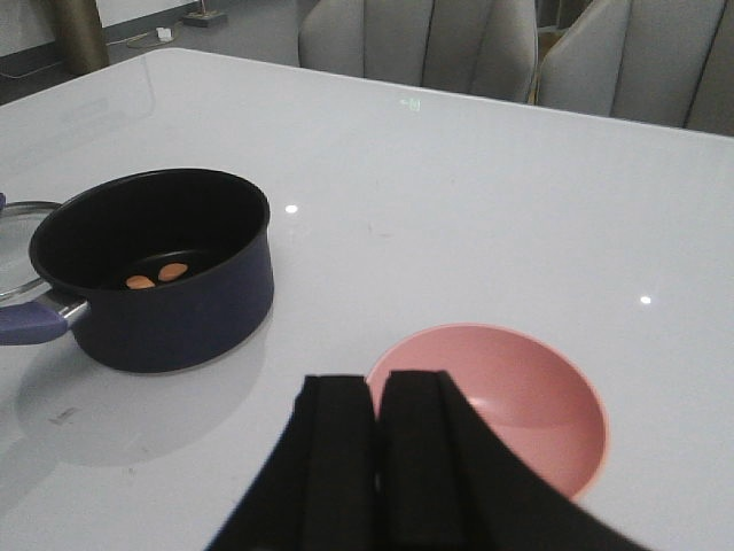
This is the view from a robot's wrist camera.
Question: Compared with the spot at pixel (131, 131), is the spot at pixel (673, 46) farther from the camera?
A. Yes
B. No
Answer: A. Yes

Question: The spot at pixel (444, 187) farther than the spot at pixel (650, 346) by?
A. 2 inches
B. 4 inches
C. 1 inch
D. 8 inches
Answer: D. 8 inches

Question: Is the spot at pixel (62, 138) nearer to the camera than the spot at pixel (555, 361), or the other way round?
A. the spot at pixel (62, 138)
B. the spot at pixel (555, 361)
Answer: B. the spot at pixel (555, 361)

